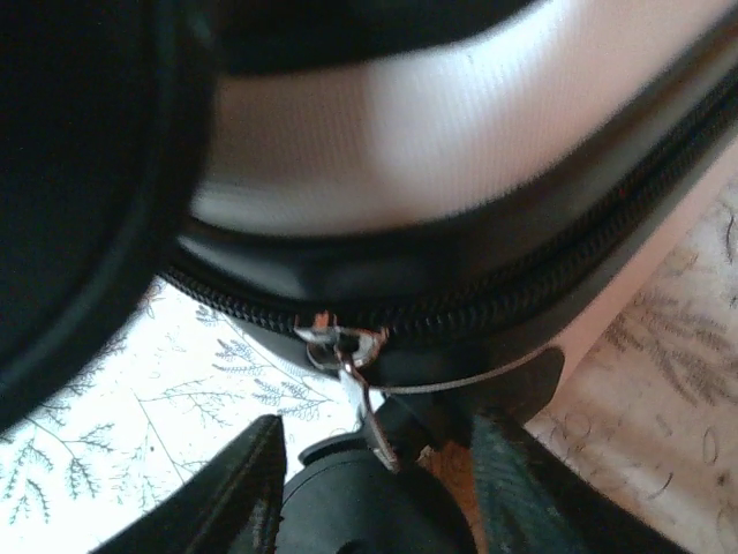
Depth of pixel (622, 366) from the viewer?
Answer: I'd estimate 16.7 centimeters.
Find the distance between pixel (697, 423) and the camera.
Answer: Close to 15.0 centimeters.
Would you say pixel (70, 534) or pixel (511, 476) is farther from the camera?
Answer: Pixel (70, 534) is farther.
